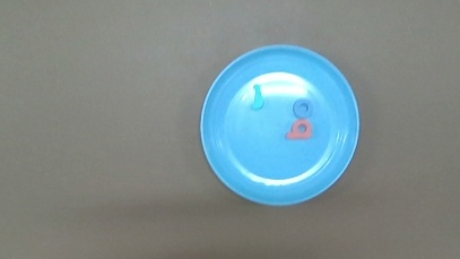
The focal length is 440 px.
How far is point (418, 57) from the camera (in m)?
0.551
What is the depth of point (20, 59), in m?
0.554
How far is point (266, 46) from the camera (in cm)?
55.0
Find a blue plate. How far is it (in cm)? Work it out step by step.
Position in the image: (243, 164)
Endpoints: (280, 45), (280, 205)
Size in the image = 205 − 45 = 160 px
Actual size ≈ 19.9 cm
Distance from the camera = focal length × actual size / size in the image = 440 × 19.9 / 160 = 54.7 cm
